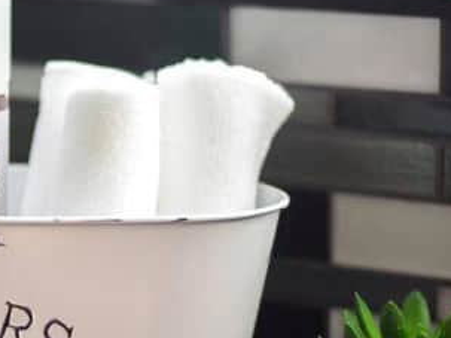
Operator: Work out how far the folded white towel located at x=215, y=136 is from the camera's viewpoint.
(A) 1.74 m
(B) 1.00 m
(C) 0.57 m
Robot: B
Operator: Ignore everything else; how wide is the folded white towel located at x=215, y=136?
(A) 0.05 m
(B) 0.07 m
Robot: A
